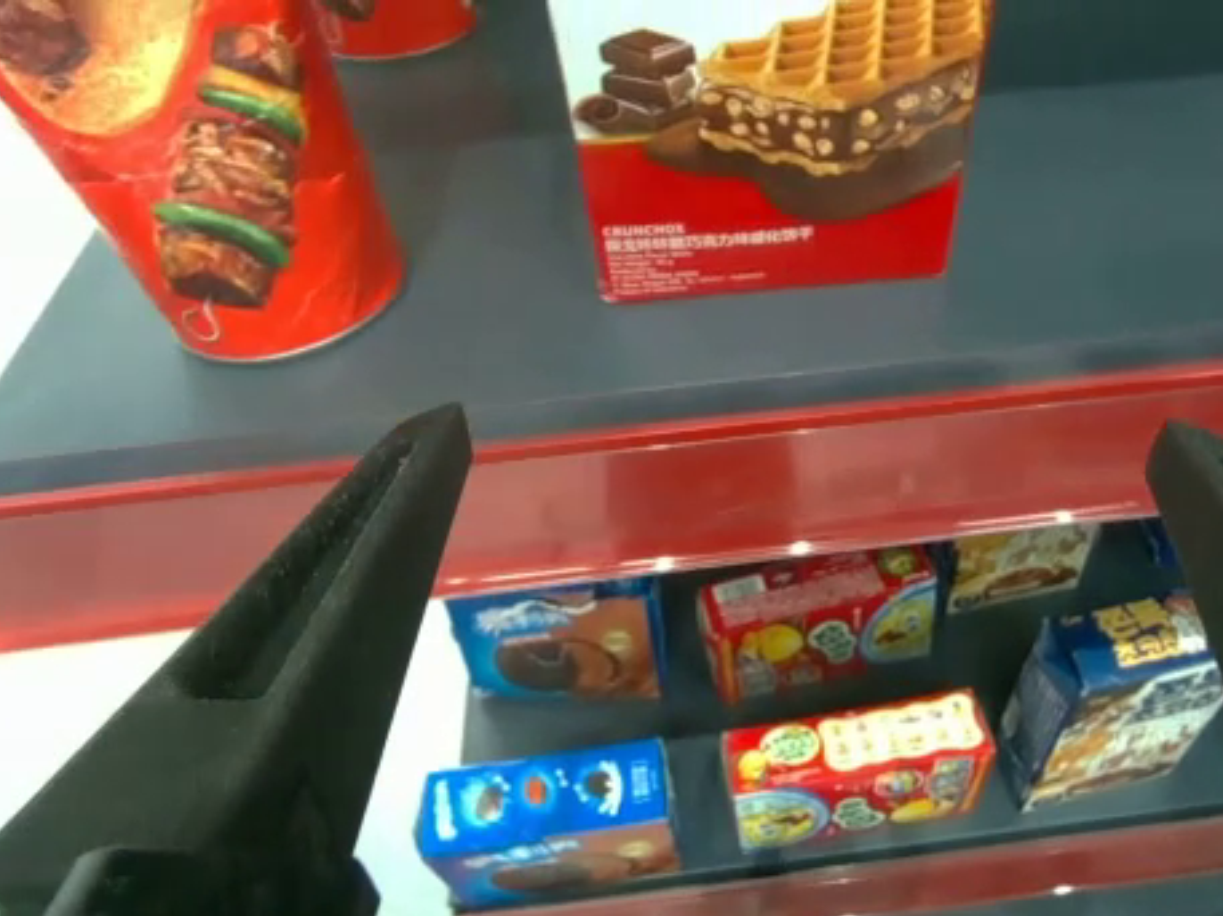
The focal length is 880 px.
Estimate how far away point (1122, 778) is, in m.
0.525
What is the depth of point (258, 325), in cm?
22.9
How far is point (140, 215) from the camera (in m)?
0.205
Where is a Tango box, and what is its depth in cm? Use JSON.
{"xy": [772, 111], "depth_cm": 20.4}
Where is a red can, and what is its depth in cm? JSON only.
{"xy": [169, 95], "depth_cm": 19.0}
